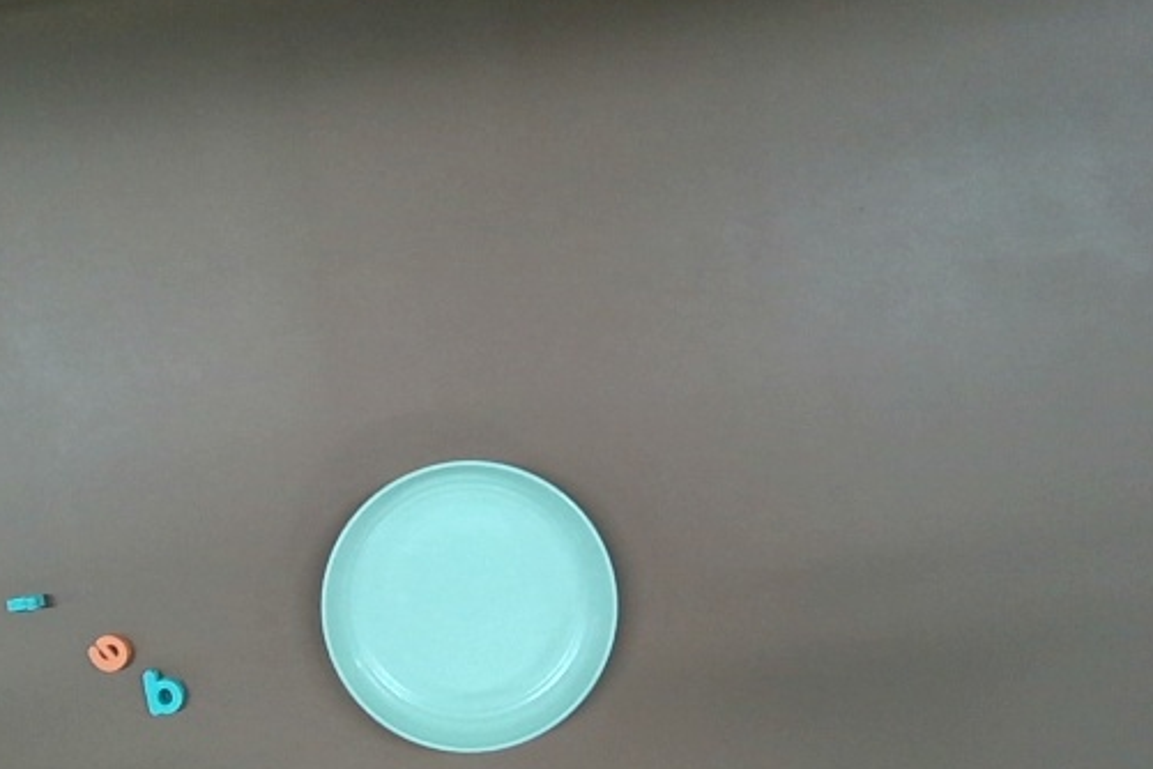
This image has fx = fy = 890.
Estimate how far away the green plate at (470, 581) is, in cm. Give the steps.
True size: about 19.8 cm
Edge pixels: (323, 606), (615, 606)
Size in pixels = 615 - 323 = 292 px
Depth = focal length * true size / size in pixels = 890 * 19.8 / 292 = 60.3 cm
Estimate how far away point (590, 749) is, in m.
0.63
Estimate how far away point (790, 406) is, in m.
0.61
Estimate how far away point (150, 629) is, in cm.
62.6
